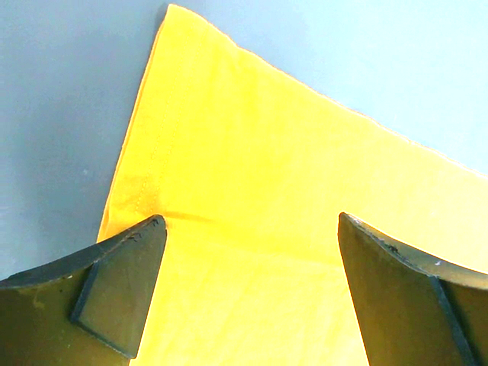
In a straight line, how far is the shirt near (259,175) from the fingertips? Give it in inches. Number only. 1.4
